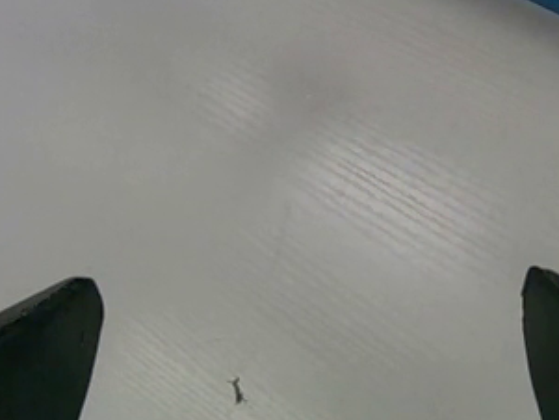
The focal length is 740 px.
### Is pixel column 459, row 199 in excess of 50 cm from the lens?
(A) Yes (B) No
(B)

### The white table at column 73, row 4 is how far from the camera?
(A) 43.9 cm (B) 68.6 cm
(A)

### What's the z-distance of pixel column 12, row 396 from the camera?
(A) 6.0 cm (B) 3.2 cm (C) 11.1 cm
(C)

